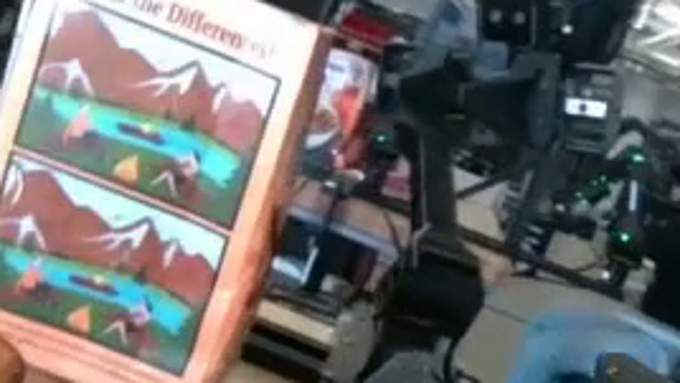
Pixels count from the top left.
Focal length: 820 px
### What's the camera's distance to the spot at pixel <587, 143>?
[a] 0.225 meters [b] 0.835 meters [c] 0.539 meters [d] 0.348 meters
[c] 0.539 meters

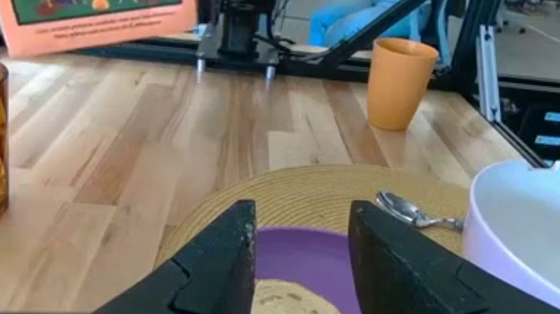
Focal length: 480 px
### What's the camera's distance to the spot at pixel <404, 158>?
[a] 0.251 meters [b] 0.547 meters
[b] 0.547 meters

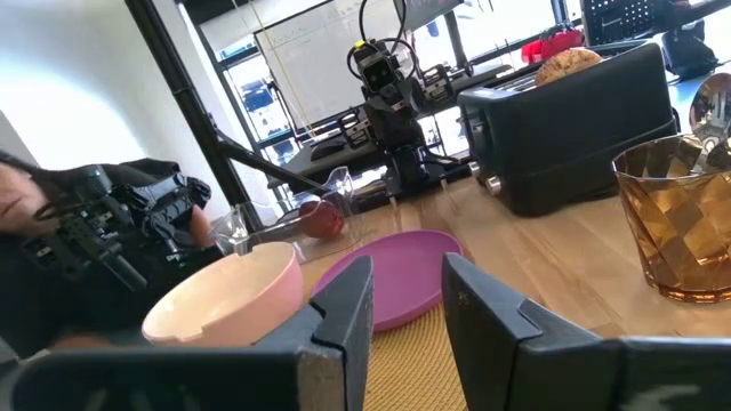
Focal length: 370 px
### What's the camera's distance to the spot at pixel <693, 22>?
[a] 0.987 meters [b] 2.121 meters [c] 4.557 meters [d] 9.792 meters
[b] 2.121 meters

